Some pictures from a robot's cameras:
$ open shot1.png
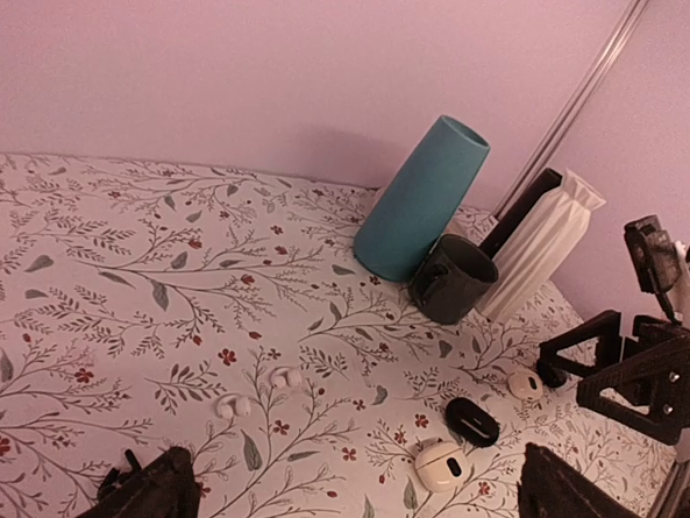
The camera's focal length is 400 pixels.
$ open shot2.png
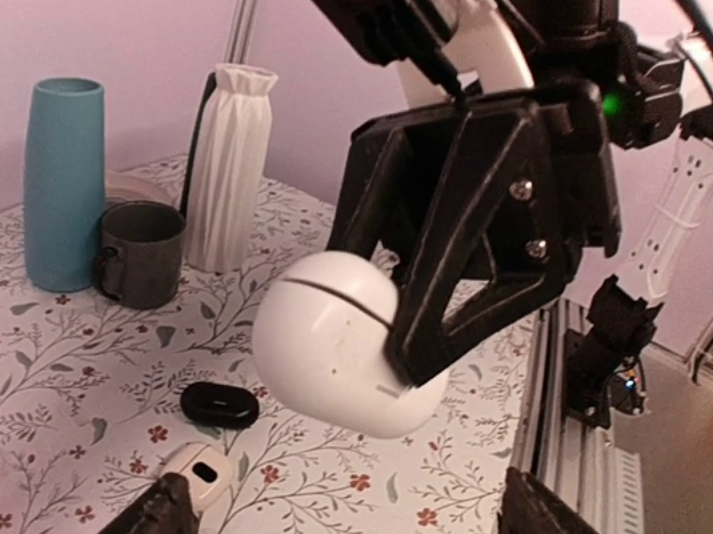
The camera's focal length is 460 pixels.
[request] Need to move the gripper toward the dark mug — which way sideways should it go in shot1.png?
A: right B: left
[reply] A
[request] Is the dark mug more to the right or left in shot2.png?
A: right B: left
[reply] B
